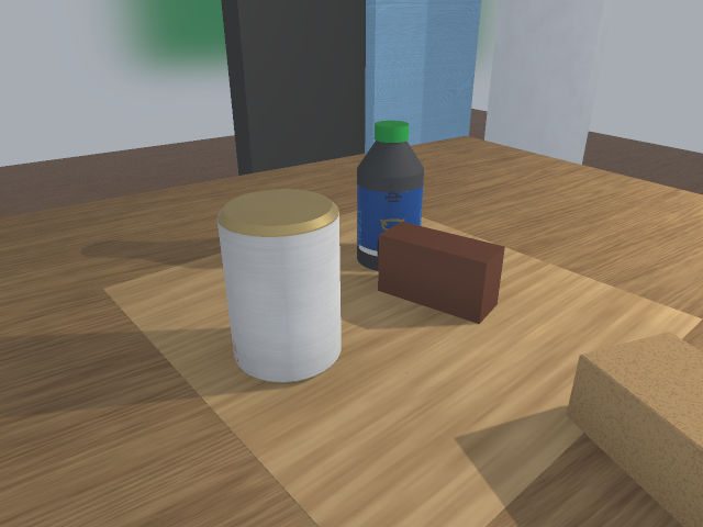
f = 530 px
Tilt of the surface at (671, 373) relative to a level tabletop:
0 deg
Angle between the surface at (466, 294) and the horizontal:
90 deg
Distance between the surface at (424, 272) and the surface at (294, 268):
146 mm
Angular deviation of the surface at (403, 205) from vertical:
0 deg
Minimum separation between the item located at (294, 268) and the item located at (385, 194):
108 mm
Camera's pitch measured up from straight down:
64 deg
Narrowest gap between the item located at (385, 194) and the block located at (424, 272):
7 mm
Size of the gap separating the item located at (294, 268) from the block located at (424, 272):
76 mm
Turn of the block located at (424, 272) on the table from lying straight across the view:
35 deg
